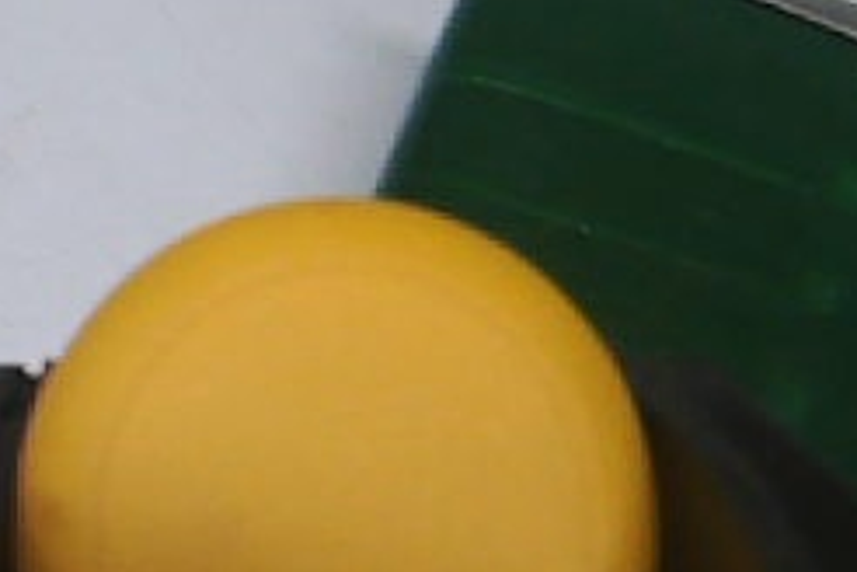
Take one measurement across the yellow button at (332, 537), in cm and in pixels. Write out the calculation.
Real size ~ 3.8 cm
Edge pixels: (19, 537), (653, 537)
Size in pixels = 653 - 19 = 634 px
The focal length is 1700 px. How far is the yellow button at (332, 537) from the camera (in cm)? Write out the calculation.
Depth = focal length * real size / size in pixels = 1700 * 3.8 / 634 = 10.2 cm
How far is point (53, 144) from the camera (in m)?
0.287
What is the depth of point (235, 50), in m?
0.298
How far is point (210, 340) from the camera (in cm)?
10.4
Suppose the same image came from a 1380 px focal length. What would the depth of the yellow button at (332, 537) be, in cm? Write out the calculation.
Depth = focal length * real size / size in pixels = 1380 * 3.8 / 634 = 8.3 cm
